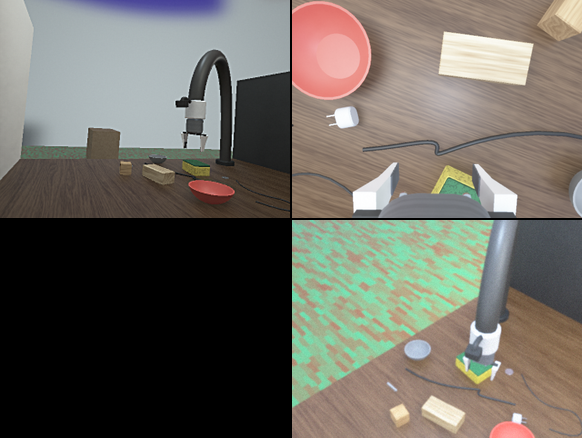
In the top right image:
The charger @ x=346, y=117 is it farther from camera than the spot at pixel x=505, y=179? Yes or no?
No.
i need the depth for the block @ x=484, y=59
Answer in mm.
200
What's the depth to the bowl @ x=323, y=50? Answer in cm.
23.1
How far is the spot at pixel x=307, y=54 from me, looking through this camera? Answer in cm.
22.7
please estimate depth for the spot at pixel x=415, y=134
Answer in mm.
253
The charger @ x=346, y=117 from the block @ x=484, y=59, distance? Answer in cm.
19.8
